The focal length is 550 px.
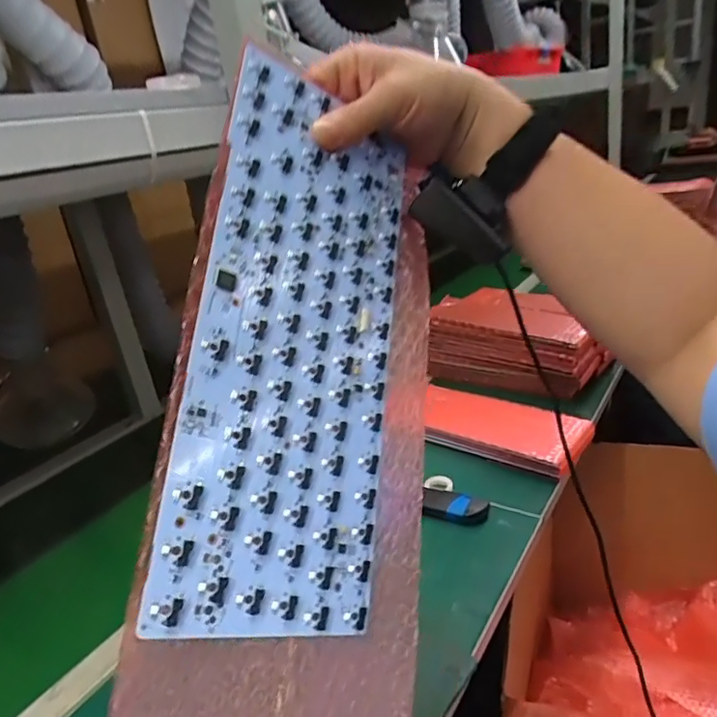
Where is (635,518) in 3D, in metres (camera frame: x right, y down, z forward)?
(0.539, 0.312, 1.079)

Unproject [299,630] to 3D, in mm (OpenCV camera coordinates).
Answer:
(-29, 132, 268)

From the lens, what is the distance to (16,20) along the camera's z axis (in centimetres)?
76.8

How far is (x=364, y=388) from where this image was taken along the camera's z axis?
0.322 meters

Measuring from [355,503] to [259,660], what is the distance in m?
0.088

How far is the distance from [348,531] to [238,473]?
0.071 m

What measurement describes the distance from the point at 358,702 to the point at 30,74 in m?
0.940

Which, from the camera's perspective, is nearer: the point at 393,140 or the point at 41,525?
the point at 393,140

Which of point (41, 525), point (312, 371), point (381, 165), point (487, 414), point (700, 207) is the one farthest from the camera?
point (700, 207)

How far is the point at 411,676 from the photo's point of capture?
297 mm

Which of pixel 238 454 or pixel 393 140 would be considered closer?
pixel 238 454

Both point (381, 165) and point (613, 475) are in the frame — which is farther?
point (613, 475)

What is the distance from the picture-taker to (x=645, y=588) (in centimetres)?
112.0

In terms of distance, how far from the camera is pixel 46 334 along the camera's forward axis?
0.981 m

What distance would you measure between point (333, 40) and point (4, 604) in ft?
4.546

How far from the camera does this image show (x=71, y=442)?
108.9 cm

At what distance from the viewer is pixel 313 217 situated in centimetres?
32.3

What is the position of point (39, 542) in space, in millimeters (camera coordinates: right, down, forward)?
(-588, 339, 1019)

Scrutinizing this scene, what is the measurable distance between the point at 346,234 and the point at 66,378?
943 mm

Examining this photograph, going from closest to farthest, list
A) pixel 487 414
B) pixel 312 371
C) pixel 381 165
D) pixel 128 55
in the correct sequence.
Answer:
pixel 312 371 < pixel 381 165 < pixel 487 414 < pixel 128 55

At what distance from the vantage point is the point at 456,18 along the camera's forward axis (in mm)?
1191

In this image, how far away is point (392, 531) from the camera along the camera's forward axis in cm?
31.1

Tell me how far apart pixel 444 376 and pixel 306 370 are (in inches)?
29.79
